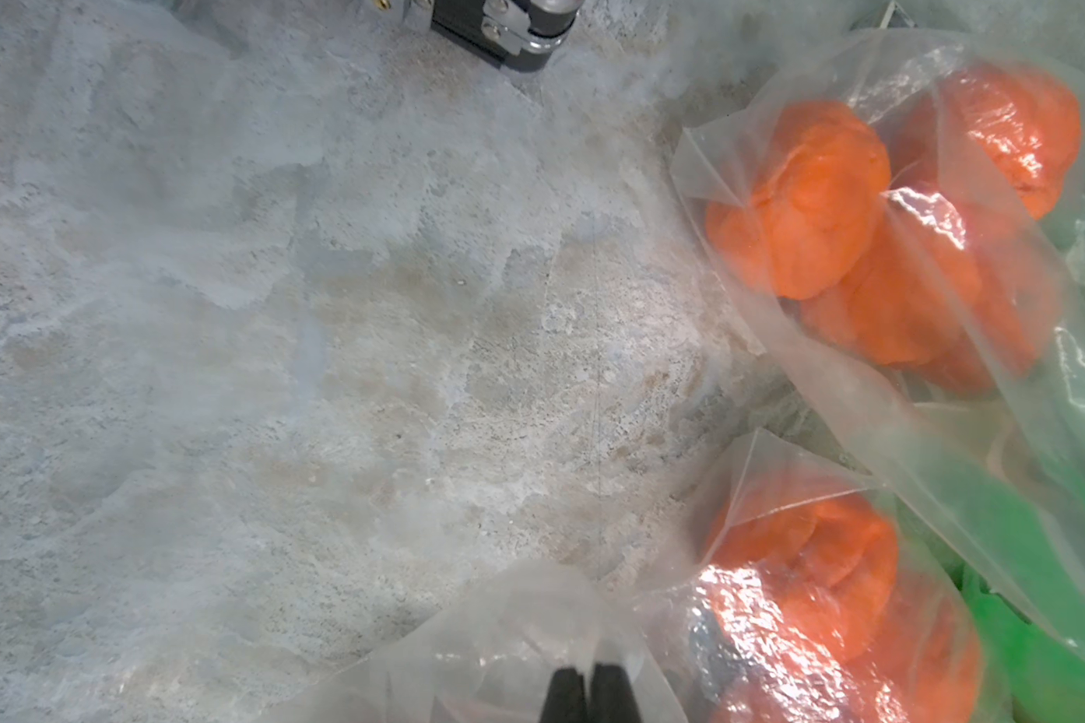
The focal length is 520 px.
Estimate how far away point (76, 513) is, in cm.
16.1
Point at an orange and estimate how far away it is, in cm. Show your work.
Position in the image: (793, 240)
Edges: (760, 166), (865, 250)
Size in the image = sqrt((865 - 760)^2 + (250 - 166)^2) = 134 px
Physical size ≈ 4.8 cm
Distance from the camera = focal length * physical size / size in the image = 520 * 4.8 / 134 = 18.6 cm
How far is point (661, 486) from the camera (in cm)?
23.2
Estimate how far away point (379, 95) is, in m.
0.182
